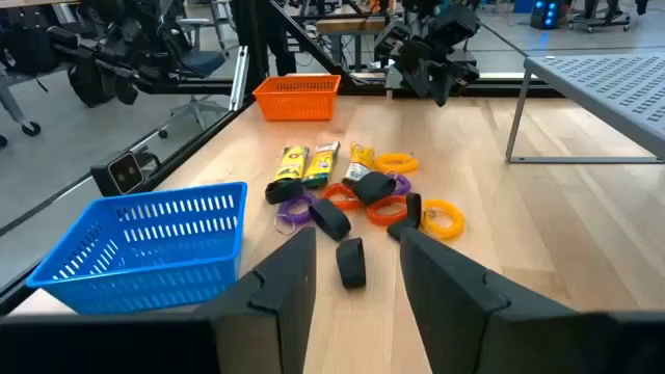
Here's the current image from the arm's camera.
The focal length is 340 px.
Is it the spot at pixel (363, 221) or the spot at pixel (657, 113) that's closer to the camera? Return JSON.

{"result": "spot at pixel (657, 113)"}

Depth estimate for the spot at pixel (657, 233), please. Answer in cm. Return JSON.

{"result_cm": 32.7}

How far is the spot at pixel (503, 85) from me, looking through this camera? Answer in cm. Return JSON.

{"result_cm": 69.2}

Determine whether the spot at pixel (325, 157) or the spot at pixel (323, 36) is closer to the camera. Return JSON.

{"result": "spot at pixel (325, 157)"}

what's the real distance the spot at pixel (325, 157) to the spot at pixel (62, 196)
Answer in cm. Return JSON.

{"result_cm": 230.8}

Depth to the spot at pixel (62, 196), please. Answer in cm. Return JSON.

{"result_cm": 207.2}

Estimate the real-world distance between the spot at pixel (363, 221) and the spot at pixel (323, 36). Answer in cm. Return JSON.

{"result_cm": 178.9}

